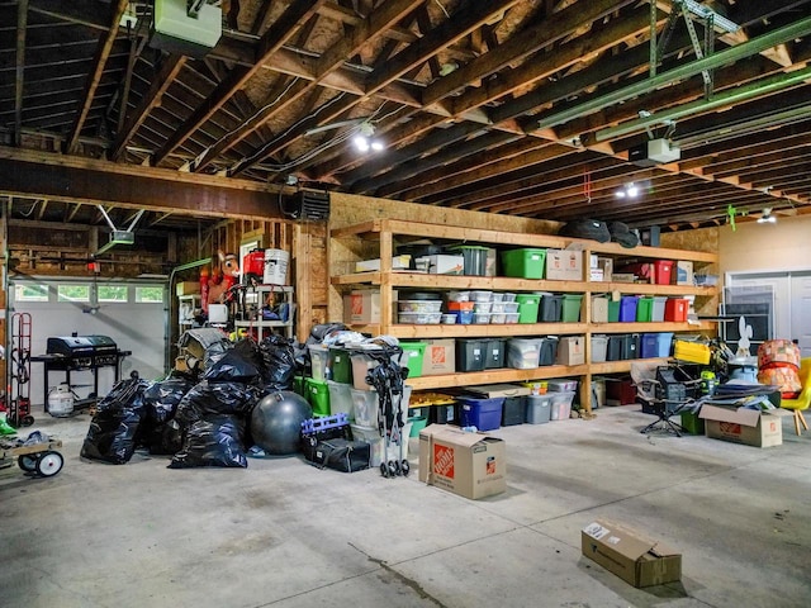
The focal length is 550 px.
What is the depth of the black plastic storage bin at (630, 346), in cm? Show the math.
Endpoints: (630, 334), (630, 359)
Actual span ≈ 39.4 cm
Span in the image = 359 - 334 = 25 px
Depth = focal length * actual span / span in the image = 550 * 39.4 / 25 = 866.8 cm
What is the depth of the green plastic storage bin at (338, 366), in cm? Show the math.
Endpoints: (340, 348), (340, 383)
Actual span ≈ 35.1 cm
Span in the image = 383 - 348 = 35 px
Depth = focal length * actual span / span in the image = 550 * 35.1 / 35 = 551.6 cm
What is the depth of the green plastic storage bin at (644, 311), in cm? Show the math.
Endpoints: (646, 297), (643, 322)
Actual span ≈ 40.1 cm
Span in the image = sqrt((646 - 643)^2 + (322 - 297)^2) = 25 px
Depth = focal length * actual span / span in the image = 550 * 40.1 / 25 = 882.2 cm
